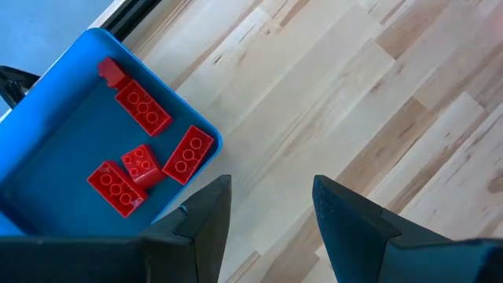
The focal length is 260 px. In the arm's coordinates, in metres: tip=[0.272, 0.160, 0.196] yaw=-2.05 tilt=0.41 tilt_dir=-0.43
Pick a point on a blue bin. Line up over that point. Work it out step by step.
Blue bin: at (68, 130)
Going straight down, the gripper lands at: (265, 170)
Error right in the image ≈ -0.249 m
Error up in the image ≈ 0.051 m
Image right, in the arm's axes = (cos(yaw), sin(yaw)) = (cos(-2.05), sin(-2.05)) = (-0.461, -0.887)
Image up, in the arm's axes = (-sin(yaw), cos(yaw)) = (0.887, -0.461)
Move = error right × image right + error up × image up = -0.249 × (-0.461, -0.887) + 0.051 × (0.887, -0.461) = (0.160, 0.197) m
New position = tip + move = (0.272, 0.160) + (0.160, 0.197) = (0.432, 0.357) m
Distance to move = √(0.160² + 0.197²) = 0.254 m
Lined up to begin with (within 0.02 m)? 0.254 ≥ 0.02, so no
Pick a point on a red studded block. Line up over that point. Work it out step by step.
Red studded block: at (147, 175)
Going straight down, the gripper lands at: (265, 170)
Error right in the image ≈ -0.140 m
Error up in the image ≈ -0.006 m
Image right, in the arm's axes = (cos(yaw), sin(yaw)) = (cos(-2.05), sin(-2.05)) = (-0.461, -0.887)
Image up, in the arm's axes = (-sin(yaw), cos(yaw)) = (0.887, -0.461)
Move = error right × image right + error up × image up = -0.140 × (-0.461, -0.887) + (-0.006) × (0.887, -0.461) = (0.059, 0.127) m
New position = tip + move = (0.272, 0.160) + (0.059, 0.127) = (0.331, 0.287) m
Distance to move = √(0.059² + 0.127²) = 0.140 m
Lined up to begin with (within 0.02 m)? 0.140 ≥ 0.02, so no
